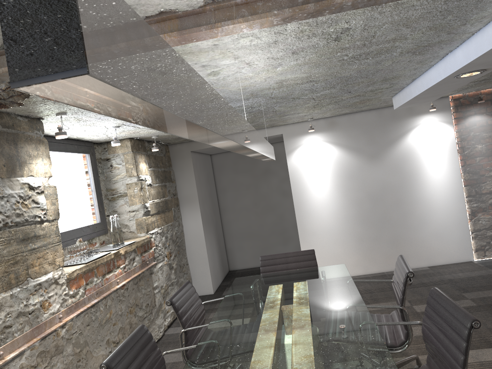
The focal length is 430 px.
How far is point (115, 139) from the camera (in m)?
3.710
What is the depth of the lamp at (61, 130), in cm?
288.4
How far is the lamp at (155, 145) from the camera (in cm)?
478.3
